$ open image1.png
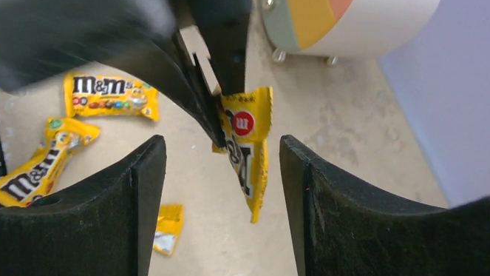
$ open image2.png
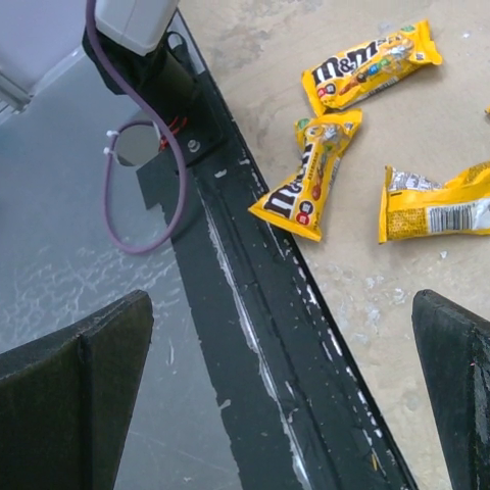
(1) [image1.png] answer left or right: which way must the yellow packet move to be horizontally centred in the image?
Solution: right
